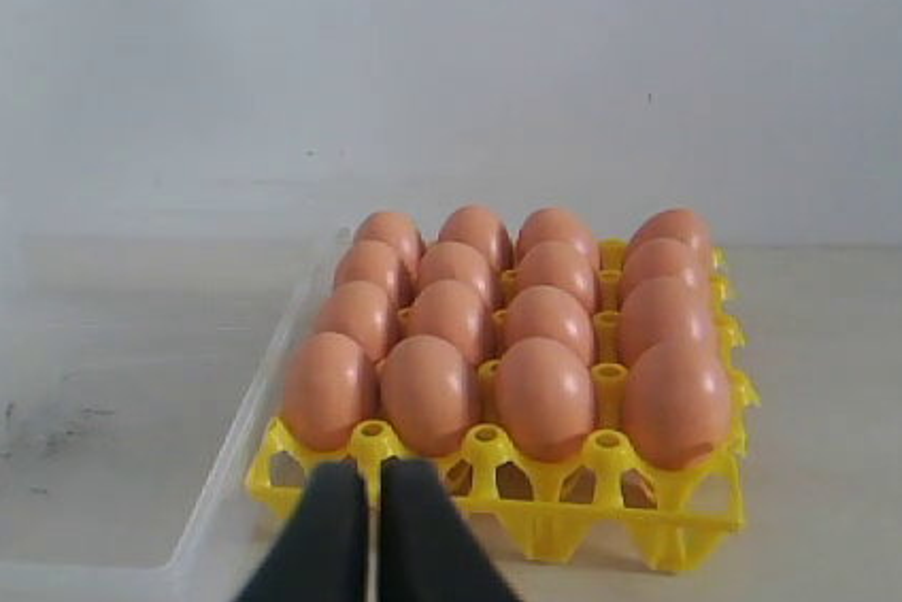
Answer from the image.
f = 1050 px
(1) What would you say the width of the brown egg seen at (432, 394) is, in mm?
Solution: That'd be about 47 millimetres.
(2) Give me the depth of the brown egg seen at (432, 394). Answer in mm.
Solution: Estimated at 424 millimetres.
